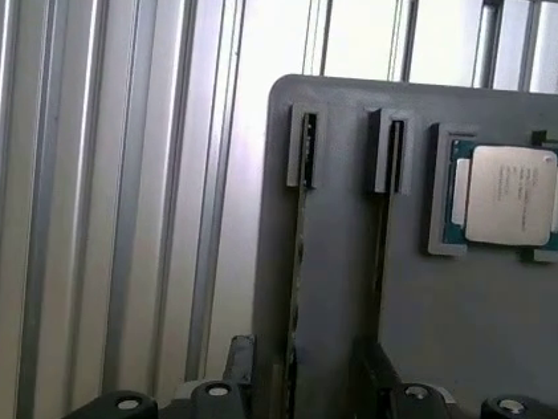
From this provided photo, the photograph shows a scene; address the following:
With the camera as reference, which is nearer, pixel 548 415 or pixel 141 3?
pixel 548 415

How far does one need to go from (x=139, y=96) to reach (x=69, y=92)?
3.2cm

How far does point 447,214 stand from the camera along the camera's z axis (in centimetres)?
22.8

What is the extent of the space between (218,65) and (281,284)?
0.346 ft

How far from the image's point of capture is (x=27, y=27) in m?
0.23

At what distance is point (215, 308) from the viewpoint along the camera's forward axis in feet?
0.80

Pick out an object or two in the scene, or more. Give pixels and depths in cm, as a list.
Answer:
- ram (297, 277): 23.0 cm

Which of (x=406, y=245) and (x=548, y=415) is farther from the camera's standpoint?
(x=406, y=245)

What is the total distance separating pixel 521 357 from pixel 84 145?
0.23 meters

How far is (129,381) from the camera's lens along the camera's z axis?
0.808ft

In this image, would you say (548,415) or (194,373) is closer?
(548,415)

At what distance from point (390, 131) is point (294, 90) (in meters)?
0.05

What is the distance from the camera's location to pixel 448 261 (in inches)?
9.43

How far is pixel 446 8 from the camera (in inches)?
9.50

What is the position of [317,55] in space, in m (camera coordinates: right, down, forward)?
(0.018, -0.072, 0.242)

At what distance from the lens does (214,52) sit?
0.784 feet

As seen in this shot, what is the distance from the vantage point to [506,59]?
0.801 ft

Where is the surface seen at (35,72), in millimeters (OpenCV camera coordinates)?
(-113, -63, 236)
